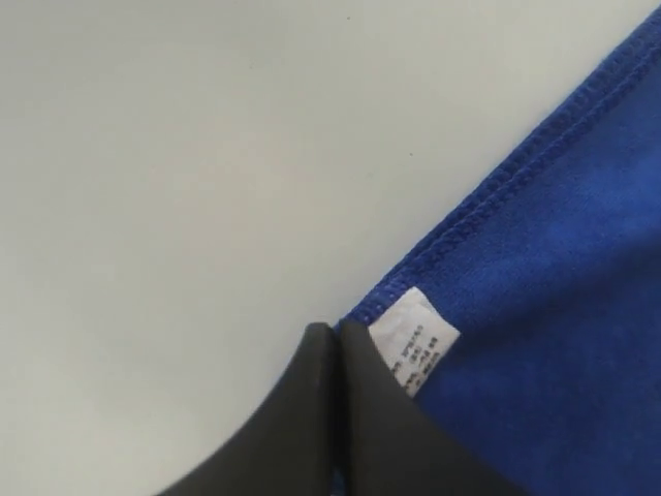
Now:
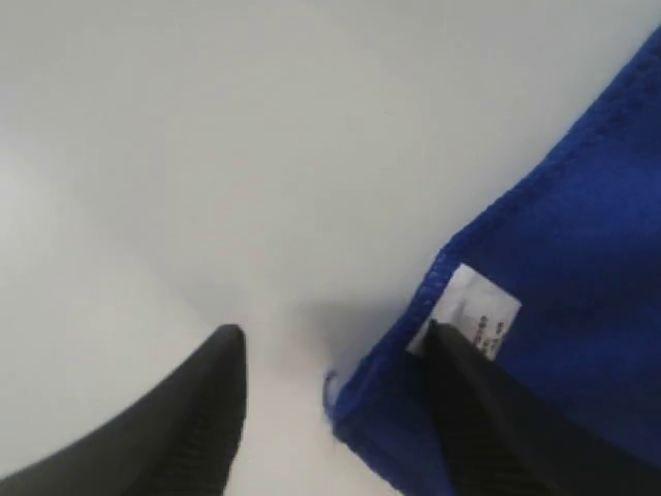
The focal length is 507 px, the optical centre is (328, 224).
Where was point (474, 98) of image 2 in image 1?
[300, 290]
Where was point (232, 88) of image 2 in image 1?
[95, 274]
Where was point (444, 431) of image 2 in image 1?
on the gripper
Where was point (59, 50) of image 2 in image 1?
out of view
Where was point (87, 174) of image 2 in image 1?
out of view
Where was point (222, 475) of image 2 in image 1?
on the gripper
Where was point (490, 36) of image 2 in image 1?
[312, 244]
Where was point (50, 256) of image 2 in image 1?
out of view
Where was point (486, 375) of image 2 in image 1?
on the gripper
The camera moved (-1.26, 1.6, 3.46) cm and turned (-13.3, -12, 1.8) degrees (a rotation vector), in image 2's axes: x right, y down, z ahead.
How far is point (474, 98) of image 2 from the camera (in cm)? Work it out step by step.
Match in image 1: (300, 290)
Lens distortion: small
Corrected for the turn = (300, 290) rotated by (13.3, 12, -1.8) degrees = (407, 171)
Disparity in y = 171 - 98 = 73 px
Pixels from centre = 171 - 224 = -53 px
Depth = (focal length · move down - pixels from centre · move ahead) / disparity = (507 · 1.6 - (-53) · 3.46) / 73 = (811.2 - (-183.38)) / 73 = 994.58 / 73 = 13.6 cm
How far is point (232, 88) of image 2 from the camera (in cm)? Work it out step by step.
Match in image 1: (95, 274)
Lens distortion: small
Corrected for the turn = (95, 274) rotated by (13.3, 12, -1.8) degrees = (214, 161)
Disparity in y = 161 - 88 = 73 px
Pixels from centre = 161 - 224 = -63 px
Depth = (focal length · move down - pixels from centre · move ahead) / disparity = (507 · 1.6 - (-63) · 3.46) / 73 = (811.2 - (-217.98)) / 73 = 1029.18 / 73 = 14.1 cm
